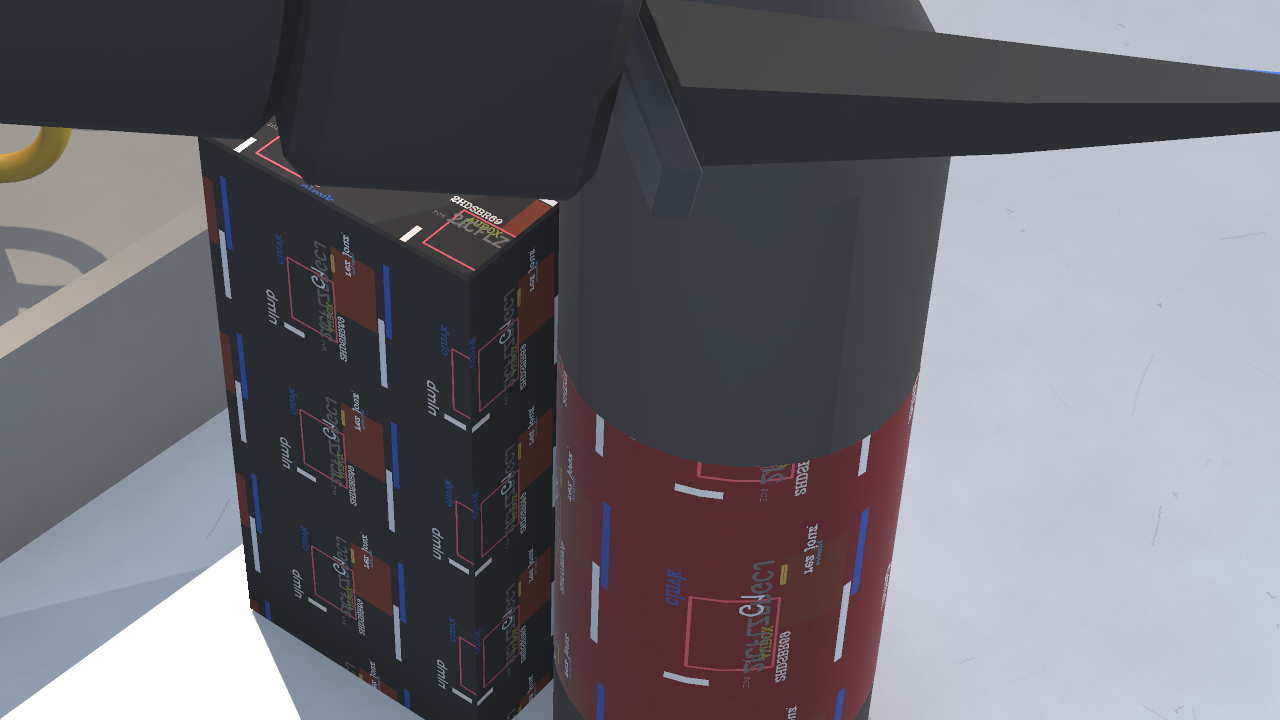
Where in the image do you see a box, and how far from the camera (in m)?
(392, 424), 0.651 m

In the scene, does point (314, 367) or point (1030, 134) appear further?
point (314, 367)

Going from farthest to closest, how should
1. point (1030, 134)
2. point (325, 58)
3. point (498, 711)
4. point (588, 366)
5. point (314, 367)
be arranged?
point (498, 711) → point (314, 367) → point (588, 366) → point (1030, 134) → point (325, 58)

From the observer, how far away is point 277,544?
0.72 m

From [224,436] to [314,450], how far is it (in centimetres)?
13.2

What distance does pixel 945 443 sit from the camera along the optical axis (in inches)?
32.06

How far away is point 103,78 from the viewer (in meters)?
0.37

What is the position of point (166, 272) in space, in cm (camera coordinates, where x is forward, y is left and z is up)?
(75.9, 14.0, 2.6)

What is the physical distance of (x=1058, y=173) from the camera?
3.000 feet

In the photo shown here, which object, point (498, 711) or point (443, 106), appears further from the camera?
point (498, 711)

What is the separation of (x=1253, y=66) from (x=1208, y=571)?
0.858 ft

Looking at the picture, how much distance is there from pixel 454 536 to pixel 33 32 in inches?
12.54

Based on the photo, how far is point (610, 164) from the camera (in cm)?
54.5

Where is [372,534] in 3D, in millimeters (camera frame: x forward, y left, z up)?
(687, 72, -47)

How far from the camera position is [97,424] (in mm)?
769

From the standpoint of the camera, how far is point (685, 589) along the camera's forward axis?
0.62 m

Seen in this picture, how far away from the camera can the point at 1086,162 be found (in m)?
0.92

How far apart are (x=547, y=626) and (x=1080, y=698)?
0.513 ft
